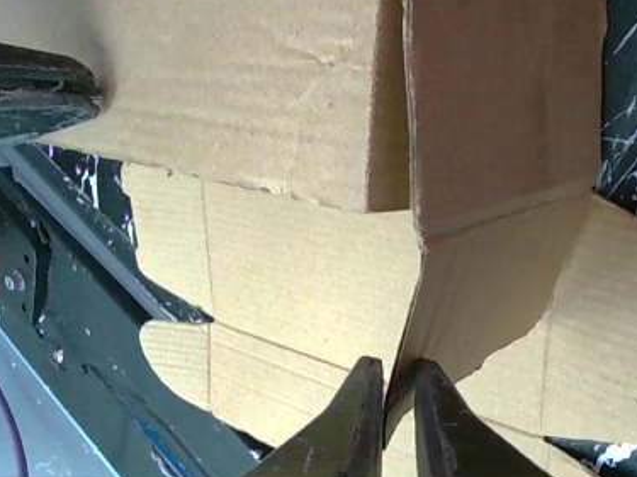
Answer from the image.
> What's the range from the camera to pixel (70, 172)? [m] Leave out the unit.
0.393
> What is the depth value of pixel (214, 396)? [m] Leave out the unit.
0.340
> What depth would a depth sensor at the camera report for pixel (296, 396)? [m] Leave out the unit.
0.295
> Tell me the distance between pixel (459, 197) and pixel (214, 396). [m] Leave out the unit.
0.241
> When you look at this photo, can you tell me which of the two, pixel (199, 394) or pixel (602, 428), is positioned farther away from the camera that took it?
pixel (199, 394)
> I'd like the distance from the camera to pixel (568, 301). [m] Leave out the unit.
0.194
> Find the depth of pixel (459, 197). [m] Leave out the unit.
0.130
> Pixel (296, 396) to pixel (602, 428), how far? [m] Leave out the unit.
0.141
